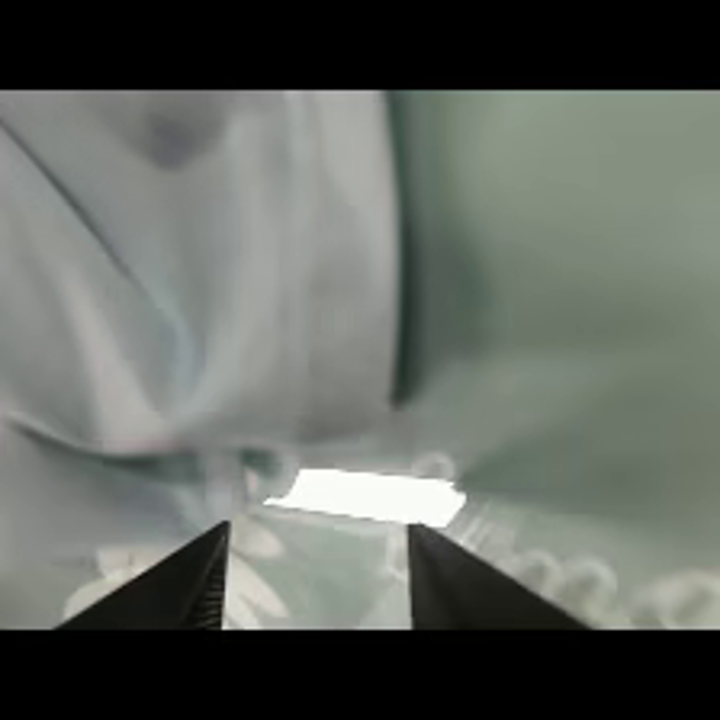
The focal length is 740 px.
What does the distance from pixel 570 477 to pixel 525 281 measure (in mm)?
44

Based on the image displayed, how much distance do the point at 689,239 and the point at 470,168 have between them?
4.0cm

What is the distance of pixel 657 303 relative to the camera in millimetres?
129

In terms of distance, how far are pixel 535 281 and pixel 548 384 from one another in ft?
0.07

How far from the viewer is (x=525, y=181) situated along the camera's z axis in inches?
5.23

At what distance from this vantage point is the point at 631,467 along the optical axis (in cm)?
14.6

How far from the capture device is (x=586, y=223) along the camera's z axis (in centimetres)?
13.0

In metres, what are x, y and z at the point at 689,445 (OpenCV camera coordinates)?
(0.070, 0.008, 0.137)

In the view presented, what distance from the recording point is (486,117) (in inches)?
5.19

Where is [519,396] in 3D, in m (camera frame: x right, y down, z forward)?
(0.044, -0.001, 0.156)

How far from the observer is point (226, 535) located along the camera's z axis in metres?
0.19

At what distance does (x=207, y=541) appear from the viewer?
177 millimetres

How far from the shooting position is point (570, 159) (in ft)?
0.41

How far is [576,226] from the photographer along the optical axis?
0.13 metres

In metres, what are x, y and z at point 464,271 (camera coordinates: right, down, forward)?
(0.031, -0.026, 0.149)
